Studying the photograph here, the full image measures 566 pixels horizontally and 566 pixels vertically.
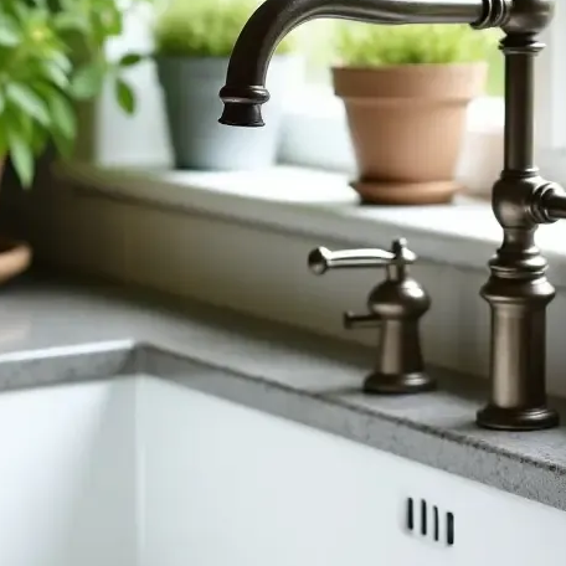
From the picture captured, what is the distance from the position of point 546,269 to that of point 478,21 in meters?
0.21

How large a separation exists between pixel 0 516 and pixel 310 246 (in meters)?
0.39

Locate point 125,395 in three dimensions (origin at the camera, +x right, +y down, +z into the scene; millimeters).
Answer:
(-147, 105, 1853)

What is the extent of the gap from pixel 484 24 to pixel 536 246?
0.21 metres

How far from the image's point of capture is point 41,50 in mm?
2008

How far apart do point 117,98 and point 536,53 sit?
0.76 metres

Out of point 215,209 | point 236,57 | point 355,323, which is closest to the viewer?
point 236,57

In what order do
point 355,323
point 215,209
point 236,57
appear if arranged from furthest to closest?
point 215,209
point 355,323
point 236,57

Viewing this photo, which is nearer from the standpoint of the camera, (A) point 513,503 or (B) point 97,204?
(A) point 513,503

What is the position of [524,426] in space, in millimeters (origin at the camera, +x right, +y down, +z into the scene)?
(180, 107, 1467)

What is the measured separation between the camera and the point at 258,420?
1.69 metres

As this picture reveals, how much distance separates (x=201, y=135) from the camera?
2.16 metres

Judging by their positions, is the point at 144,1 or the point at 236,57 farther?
the point at 144,1

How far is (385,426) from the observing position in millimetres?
1523

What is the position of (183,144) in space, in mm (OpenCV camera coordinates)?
(-111, -154, 2185)

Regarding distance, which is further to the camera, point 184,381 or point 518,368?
point 184,381

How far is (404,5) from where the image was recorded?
1.37 meters

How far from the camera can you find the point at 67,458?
6.00 ft

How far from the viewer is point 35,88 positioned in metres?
2.03

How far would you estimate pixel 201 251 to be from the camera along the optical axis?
210 centimetres

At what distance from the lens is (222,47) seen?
2104 mm

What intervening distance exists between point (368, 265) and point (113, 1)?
628mm

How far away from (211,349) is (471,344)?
251mm
